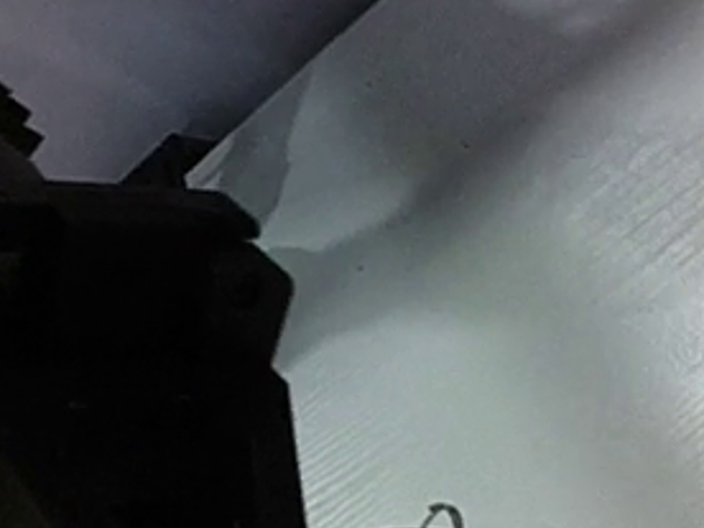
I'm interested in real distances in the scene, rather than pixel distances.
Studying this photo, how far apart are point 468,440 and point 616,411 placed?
8.0 centimetres

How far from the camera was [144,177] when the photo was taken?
2.504ft

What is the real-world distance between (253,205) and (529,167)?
0.770ft

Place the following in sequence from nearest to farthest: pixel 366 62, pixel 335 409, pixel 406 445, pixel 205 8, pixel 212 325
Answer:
pixel 212 325
pixel 406 445
pixel 335 409
pixel 366 62
pixel 205 8

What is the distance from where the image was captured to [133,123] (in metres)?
0.74

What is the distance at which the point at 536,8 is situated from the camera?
0.56 meters

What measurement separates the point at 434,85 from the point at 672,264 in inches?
9.45

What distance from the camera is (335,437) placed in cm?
48.5

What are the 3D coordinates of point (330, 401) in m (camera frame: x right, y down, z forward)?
(-0.013, 0.079, 0.501)

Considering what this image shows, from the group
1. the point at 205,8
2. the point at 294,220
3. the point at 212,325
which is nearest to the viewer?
the point at 212,325

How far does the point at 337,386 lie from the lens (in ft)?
1.66

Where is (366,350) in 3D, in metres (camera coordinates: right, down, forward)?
(0.008, 0.050, 0.503)

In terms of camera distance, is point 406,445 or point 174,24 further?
point 174,24

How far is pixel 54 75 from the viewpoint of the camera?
69.1 cm

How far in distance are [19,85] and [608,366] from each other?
0.53m

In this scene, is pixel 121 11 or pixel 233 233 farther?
pixel 121 11

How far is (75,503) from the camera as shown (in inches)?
5.20

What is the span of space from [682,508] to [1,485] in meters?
0.29

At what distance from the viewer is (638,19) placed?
0.50 m

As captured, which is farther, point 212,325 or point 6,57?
point 6,57

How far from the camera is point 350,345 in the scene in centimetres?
51.5

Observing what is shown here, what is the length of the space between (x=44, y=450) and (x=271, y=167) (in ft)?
1.75

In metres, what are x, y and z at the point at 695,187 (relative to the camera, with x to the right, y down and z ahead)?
(0.172, -0.038, 0.415)
